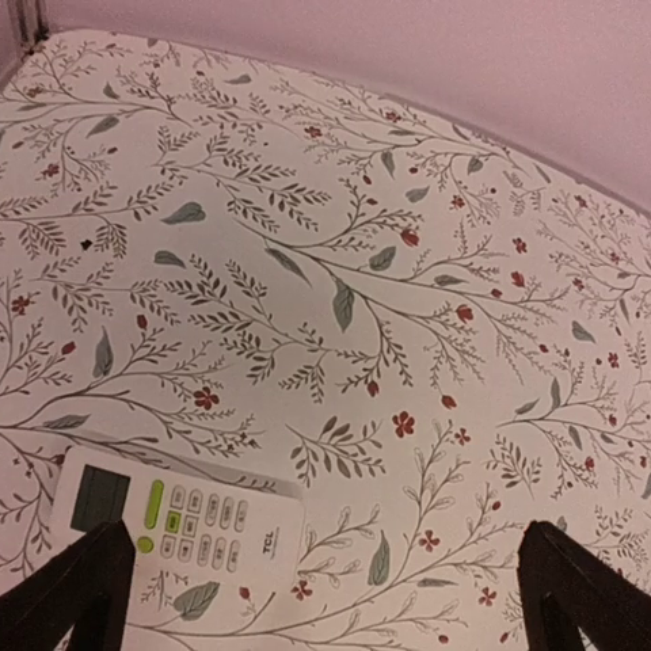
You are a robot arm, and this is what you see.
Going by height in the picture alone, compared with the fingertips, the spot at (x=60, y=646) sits lower.
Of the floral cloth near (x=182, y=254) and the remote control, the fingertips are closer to the remote control.
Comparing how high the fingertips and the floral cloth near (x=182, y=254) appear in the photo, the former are lower.
